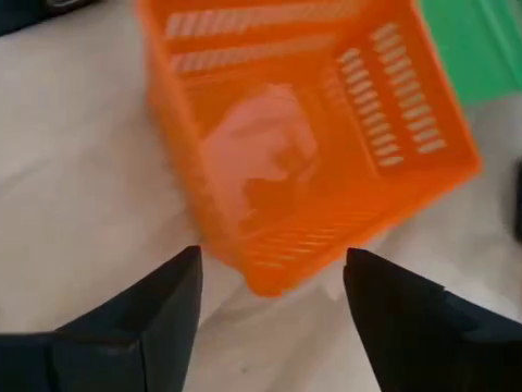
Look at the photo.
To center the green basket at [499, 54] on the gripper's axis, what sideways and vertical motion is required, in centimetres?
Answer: right 15.6 cm, then up 6.2 cm
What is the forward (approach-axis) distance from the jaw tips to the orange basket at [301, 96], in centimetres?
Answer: 12.0 cm
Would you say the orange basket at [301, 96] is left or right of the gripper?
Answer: right
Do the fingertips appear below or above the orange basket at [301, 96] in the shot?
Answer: below
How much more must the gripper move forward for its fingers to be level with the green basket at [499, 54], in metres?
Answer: 0.152 m
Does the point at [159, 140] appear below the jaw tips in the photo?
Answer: no
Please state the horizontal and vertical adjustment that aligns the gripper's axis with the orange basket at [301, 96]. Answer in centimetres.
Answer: right 2.3 cm, then up 3.8 cm
